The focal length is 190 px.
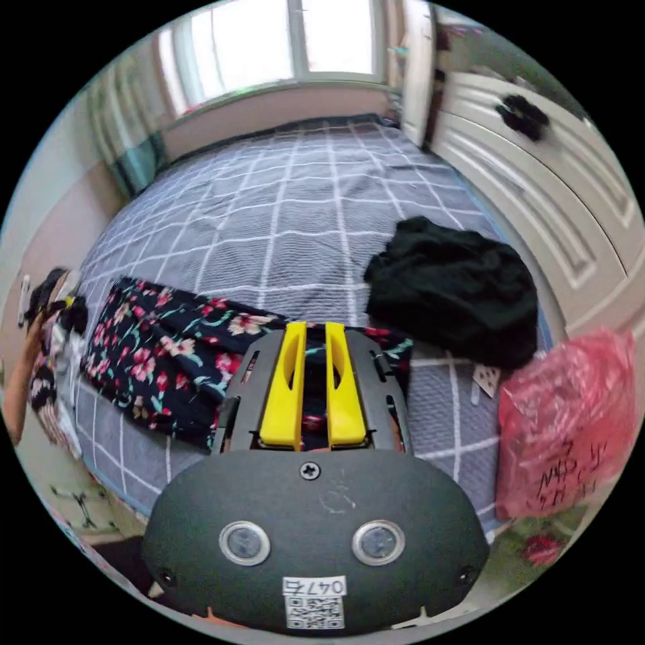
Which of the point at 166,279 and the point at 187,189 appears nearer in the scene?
the point at 166,279

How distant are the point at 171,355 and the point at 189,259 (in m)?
0.28

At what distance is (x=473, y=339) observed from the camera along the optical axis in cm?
25.2

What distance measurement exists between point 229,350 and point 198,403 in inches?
4.25

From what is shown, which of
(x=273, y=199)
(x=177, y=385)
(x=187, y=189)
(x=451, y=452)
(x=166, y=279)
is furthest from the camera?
(x=187, y=189)

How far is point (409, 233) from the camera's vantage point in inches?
13.67

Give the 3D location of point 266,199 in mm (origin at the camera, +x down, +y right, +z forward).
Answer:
(-393, -182, 490)

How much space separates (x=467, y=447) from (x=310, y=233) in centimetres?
53.9

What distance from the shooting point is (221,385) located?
0.27 m

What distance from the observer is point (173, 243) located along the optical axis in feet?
1.49

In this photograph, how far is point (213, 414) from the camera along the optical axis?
256mm

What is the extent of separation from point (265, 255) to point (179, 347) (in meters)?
0.27

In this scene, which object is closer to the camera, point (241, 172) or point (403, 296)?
point (403, 296)

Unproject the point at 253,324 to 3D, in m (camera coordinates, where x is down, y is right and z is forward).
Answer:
(-0.004, -0.127, 0.321)

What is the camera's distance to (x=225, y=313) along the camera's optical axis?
332 mm

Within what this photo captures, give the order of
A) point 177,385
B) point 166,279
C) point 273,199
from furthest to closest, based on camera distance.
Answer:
point 273,199
point 166,279
point 177,385

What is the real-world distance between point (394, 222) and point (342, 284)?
246mm

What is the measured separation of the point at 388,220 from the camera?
1.416 feet

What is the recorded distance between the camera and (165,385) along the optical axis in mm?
273

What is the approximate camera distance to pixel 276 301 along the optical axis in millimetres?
349

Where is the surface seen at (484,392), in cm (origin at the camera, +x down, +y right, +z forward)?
(11.9, 29.3, 26.0)

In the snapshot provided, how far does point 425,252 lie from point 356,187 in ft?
1.17

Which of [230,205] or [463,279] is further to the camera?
[230,205]
